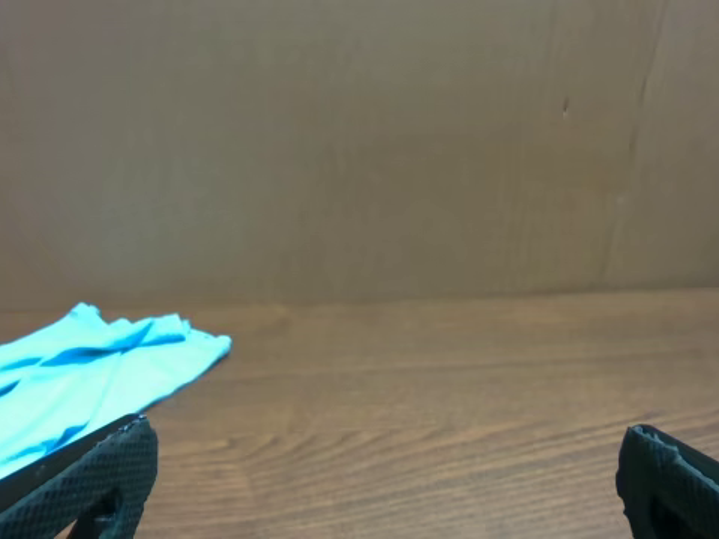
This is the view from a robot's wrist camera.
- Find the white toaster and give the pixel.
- I don't see any white toaster in this image.
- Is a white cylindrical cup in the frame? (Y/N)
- N.
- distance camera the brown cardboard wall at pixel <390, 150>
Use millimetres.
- 556 mm.
